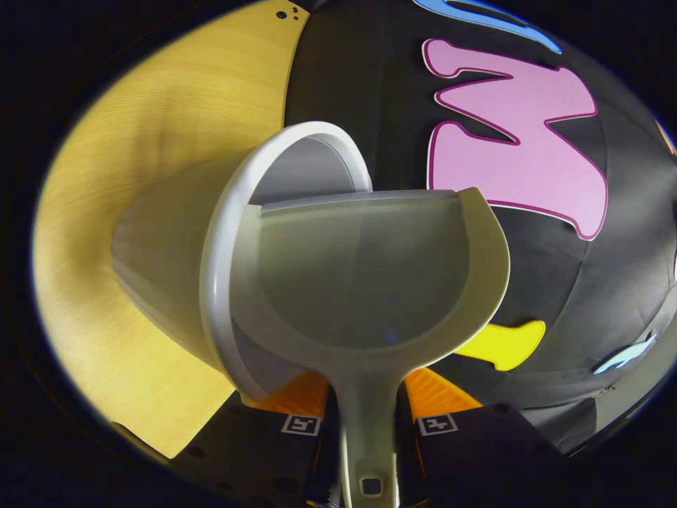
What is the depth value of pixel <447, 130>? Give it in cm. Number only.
26.5
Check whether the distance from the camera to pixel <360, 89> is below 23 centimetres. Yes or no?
No.
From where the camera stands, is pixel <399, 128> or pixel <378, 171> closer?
pixel <399, 128>
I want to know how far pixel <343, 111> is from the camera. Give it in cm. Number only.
34.5
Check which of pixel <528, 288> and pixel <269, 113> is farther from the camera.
pixel <269, 113>
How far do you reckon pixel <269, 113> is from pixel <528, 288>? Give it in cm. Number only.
60.2
